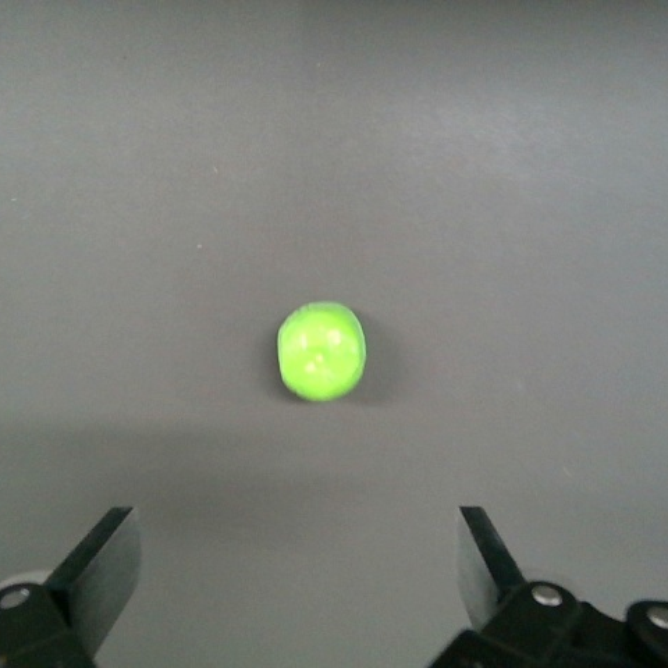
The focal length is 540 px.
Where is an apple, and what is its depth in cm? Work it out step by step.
Location: (322, 351)
Endpoints: (322, 302), (322, 401)
Size in pixels = 401 - 302 = 99 px
Real size ≈ 7.6 cm
Depth = focal length * real size / size in pixels = 540 * 7.6 / 99 = 41.5 cm
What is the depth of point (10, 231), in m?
0.46
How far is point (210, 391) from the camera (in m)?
0.47
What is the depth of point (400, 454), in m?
0.47
